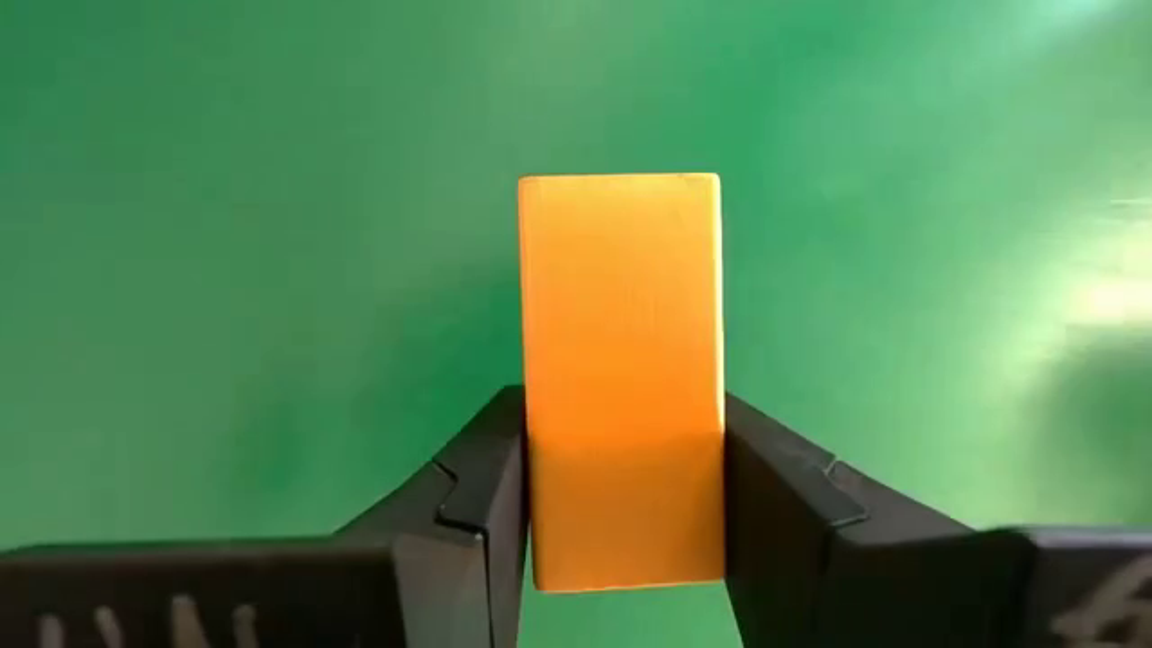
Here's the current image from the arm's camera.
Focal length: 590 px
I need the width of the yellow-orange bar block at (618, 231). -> Approx. 2.8 cm.
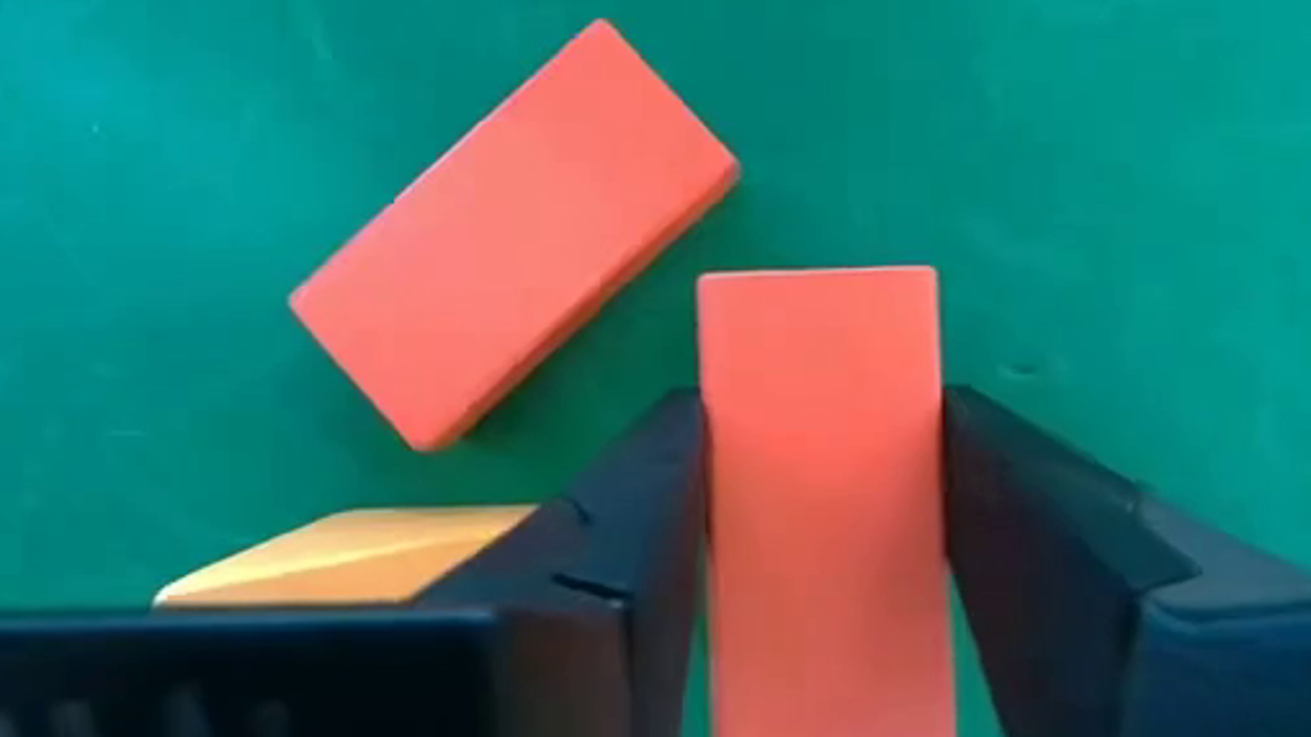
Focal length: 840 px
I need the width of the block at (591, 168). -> Approx. 2.9 cm.
